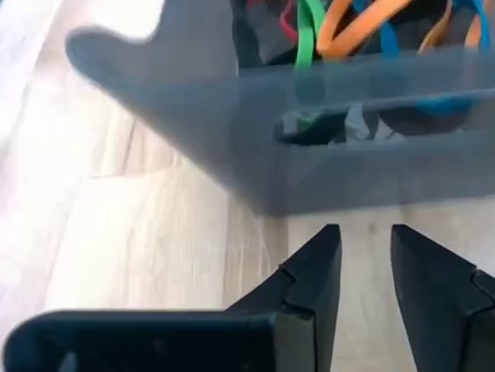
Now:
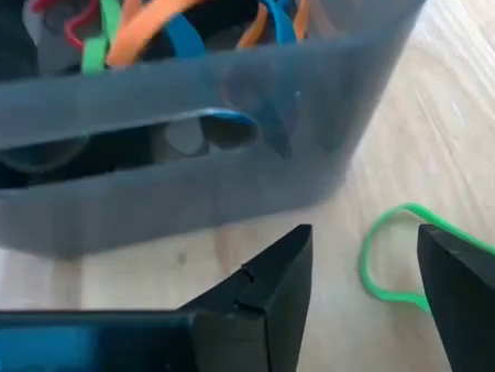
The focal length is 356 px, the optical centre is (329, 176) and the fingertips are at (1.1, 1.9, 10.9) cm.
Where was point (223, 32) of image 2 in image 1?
[401, 27]
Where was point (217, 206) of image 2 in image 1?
[406, 187]
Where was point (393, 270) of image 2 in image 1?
out of view
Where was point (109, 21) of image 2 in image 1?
[317, 15]
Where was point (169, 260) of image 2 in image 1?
[361, 229]
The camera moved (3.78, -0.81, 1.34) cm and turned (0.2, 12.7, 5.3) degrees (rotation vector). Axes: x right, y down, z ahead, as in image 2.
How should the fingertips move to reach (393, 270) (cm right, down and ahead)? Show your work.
Same point in image 1: out of view, so can't triangulate
Estimated depth ≈ 12.0 cm
Right of the camera = (x - centre x) · depth / focal length = (393 - 329) · 12.0 / 356 = 2.2 cm
Down from the camera = (y - centre y) · depth / focal length = (270 - 176) · 12.0 / 356 = 3.2 cm
Offset = (right, down, depth) - fingertips = (2.2, 3.2, 12.0) - (1.1, 1.9, 10.9) = (1.1, 1.3, 1.1) cm
Between the fingers? maybe
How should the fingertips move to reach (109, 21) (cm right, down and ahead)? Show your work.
Same point in image 1: (317, 15)
Lens distortion: small
With the camera's turn undone = (317, 15) rotated by (-0.2, -12.7, -5.3) degrees = (221, 16)
Parallax in x = 221 - 109 = 112 px
Pixels from centre = 221 - 329 = -108 px
Depth = (focal length · move right - pixels from centre · move ahead) / parallax = (356 · 3.78 - (-108) · 1.34) / 112 = (1345.68 - (-144.72)) / 112 = 1490.4 / 112 = 13.3 cm
Right of the camera = (x - centre x) · depth / focal length = (109 - 329) · 13.3 / 356 = -8.2 cm
Down from the camera = (y - centre y) · depth / focal length = (21 - 176) · 13.3 / 356 = -5.8 cm
Offset = (right, down, depth) - fingertips = (-8.2, -5.8, 13.3) - (1.1, 1.9, 10.9) = (-9.3, -7.7, 2.4) cm
Between the fingers? no
